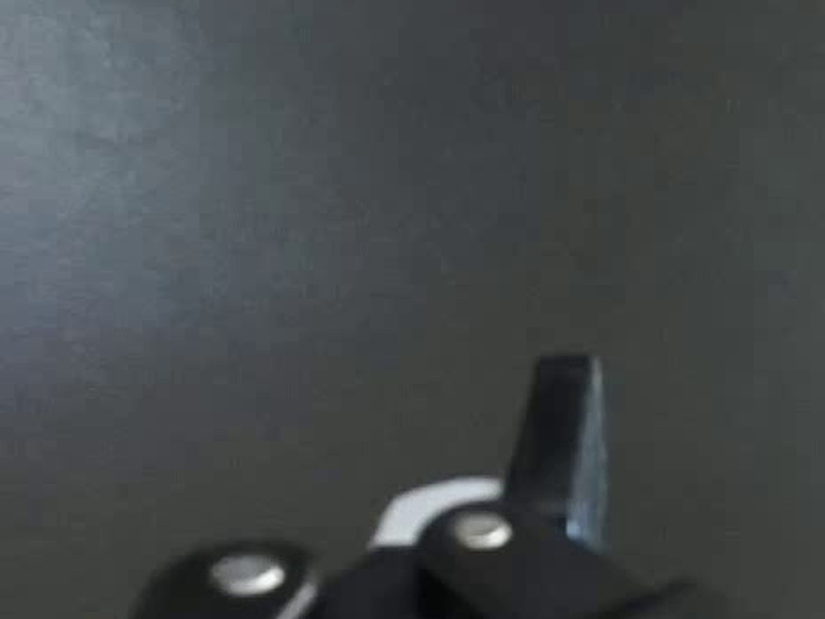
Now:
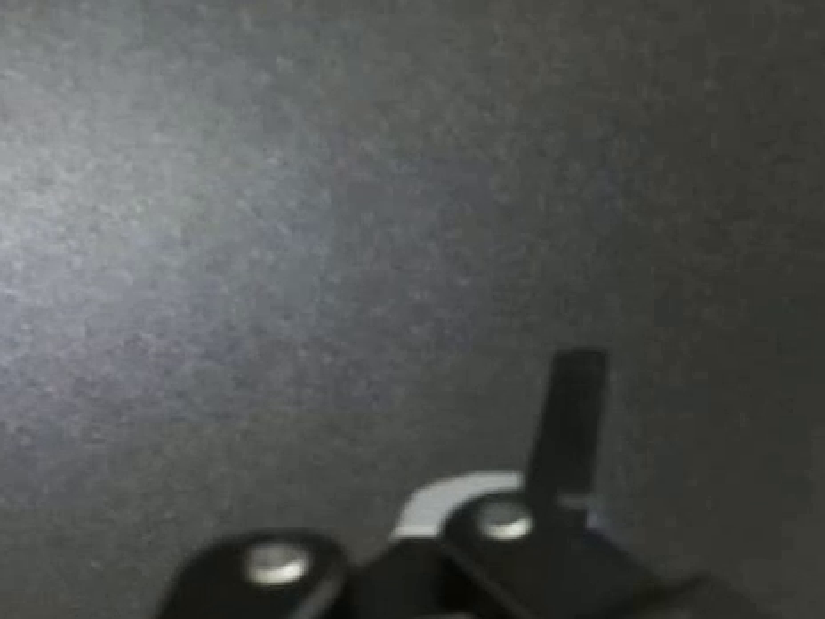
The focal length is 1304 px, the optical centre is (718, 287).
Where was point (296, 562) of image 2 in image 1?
on the gripper
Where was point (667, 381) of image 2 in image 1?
out of view
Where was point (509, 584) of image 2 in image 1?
on the gripper
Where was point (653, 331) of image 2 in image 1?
out of view
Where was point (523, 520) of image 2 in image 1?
on the gripper
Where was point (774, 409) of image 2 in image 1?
out of view
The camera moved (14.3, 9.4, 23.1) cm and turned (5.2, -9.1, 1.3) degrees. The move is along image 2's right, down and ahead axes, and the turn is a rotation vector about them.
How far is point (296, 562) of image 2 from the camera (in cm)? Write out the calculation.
Same point in image 1: it moves with the camera, so can't triangulate
Depth ≈ 10.8 cm
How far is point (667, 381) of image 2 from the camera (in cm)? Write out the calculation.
Same point in image 1: out of view, so can't triangulate
Depth ≈ 24.1 cm
